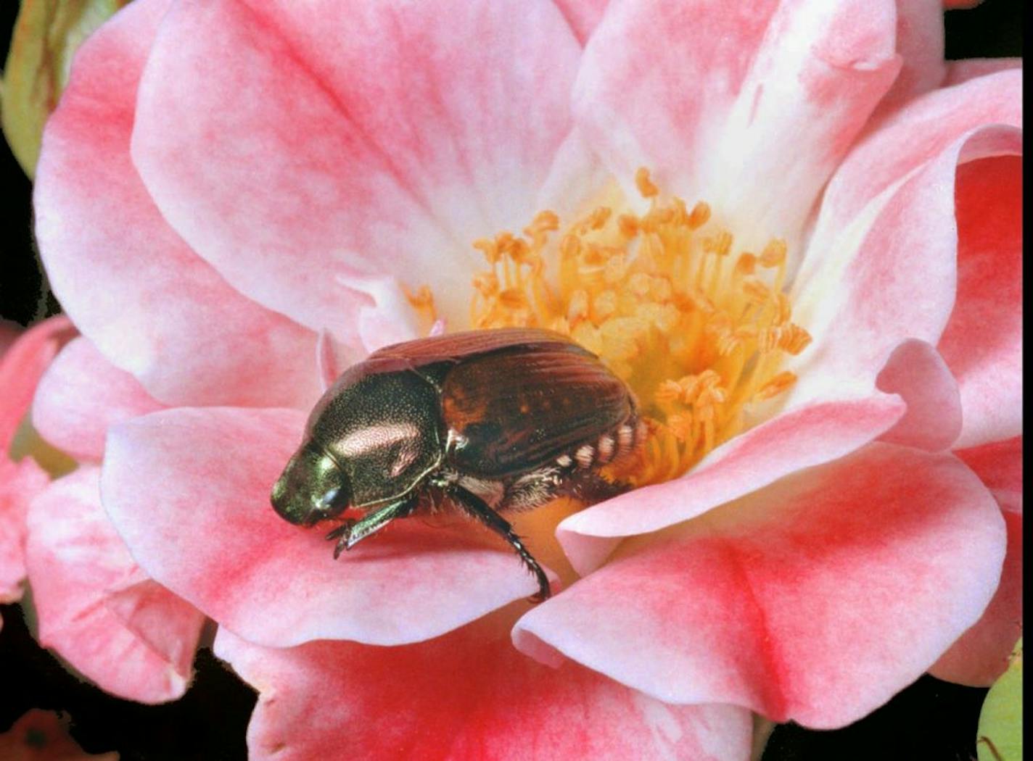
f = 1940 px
The actual distance between the rose petal near (791, 592) and the flower center near (653, 317) is close to 0.7 in.
The real-world distance between pixel (249, 32) and the beetle near (461, 434) is approximately 0.7 in.
Measured in 3D, the distance from pixel (63, 347) to pixel (899, 446) is 1.2 in.
As far as I can tell, the flower center is 2.9 in from the camera.
The depth of the rose petal near (791, 592) is 2.2 in.
Relative to the camera, the beetle near (461, 434) sits at a depth of 2.2 in.
Pixel (63, 347) lies at roughly 2.8 in from the camera.
The camera sees pixel (899, 446) at a depth of 2.3 in.
